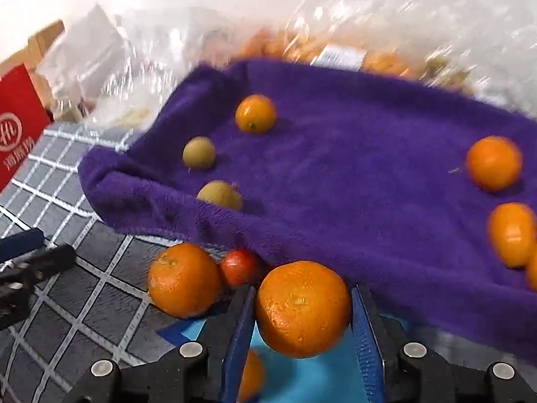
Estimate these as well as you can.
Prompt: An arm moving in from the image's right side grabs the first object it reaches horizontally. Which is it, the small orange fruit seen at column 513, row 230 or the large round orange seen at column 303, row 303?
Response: the small orange fruit

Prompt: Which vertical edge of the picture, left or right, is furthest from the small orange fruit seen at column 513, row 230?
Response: left

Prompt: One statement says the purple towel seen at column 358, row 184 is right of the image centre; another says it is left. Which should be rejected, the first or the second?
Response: the second

